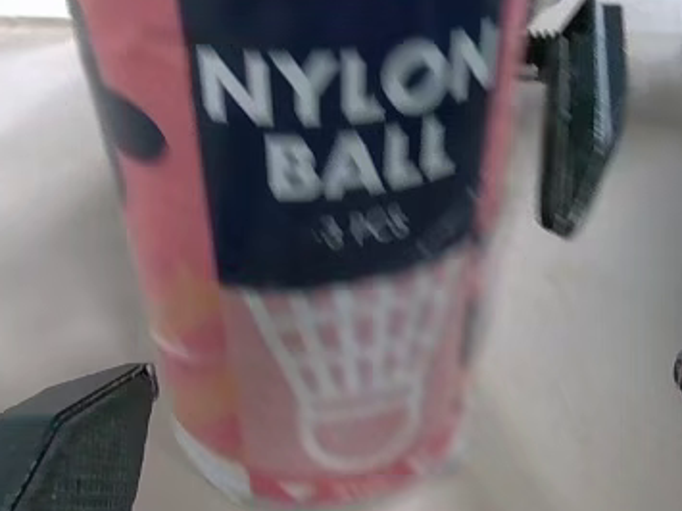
Is distance camera to the spot at (x=669, y=108) smaller than 20 inches? Write 1 for yes and 0 for no.
1
Work out how far the spot at (x=467, y=54) is from the spot at (x=27, y=342). (Unit: inches)
I get 5.0 inches.
i need the depth for the spot at (x=27, y=342)
(Unit: inches)
It's roughly 6.8 inches from the lens.
I want to know how far the spot at (x=517, y=458) is from the spot at (x=659, y=250). (Unit: inches)
It comes to 3.4 inches.
Which one's nearer, the spot at (x=659, y=250) or the spot at (x=200, y=145)?
The closer one is the spot at (x=200, y=145).
